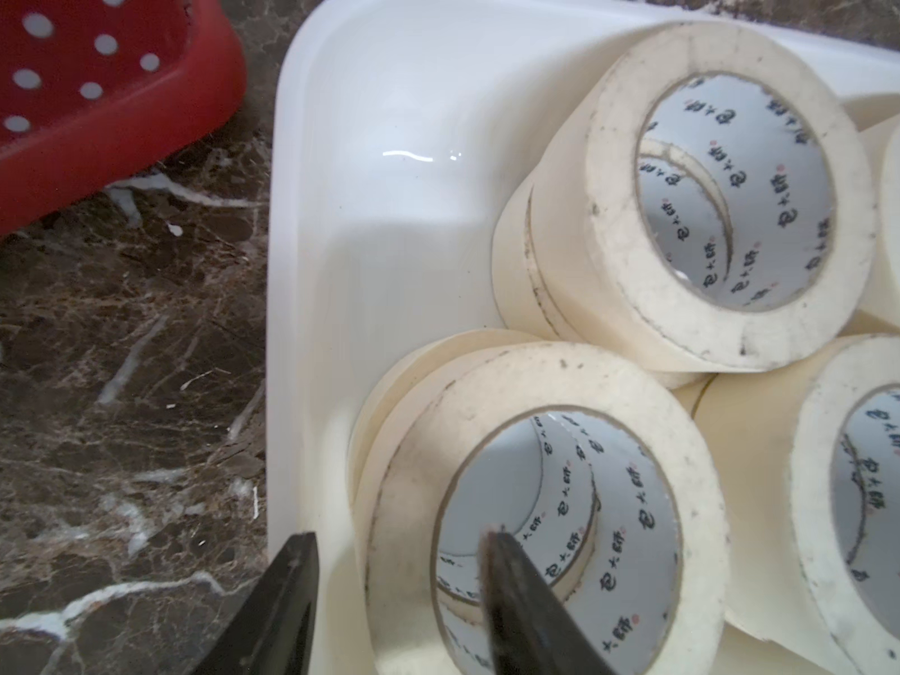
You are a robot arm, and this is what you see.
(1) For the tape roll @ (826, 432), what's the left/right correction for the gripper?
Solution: 14.1 cm right
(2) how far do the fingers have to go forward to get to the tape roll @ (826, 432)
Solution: 3.6 cm
